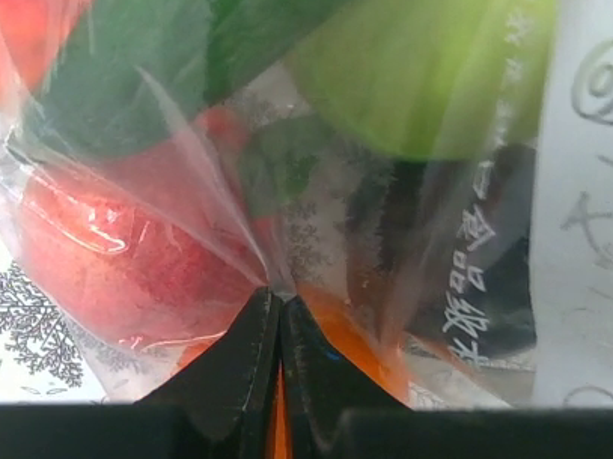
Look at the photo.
Give me the range from the camera to point 556,127. Answer: 11.2 centimetres, roughly.
What distance is point 448,8 from the camera at? Answer: Around 14.1 centimetres.
Could you work out the distance between point 250,367 and point 354,158? Answer: My estimate is 10.8 centimetres.
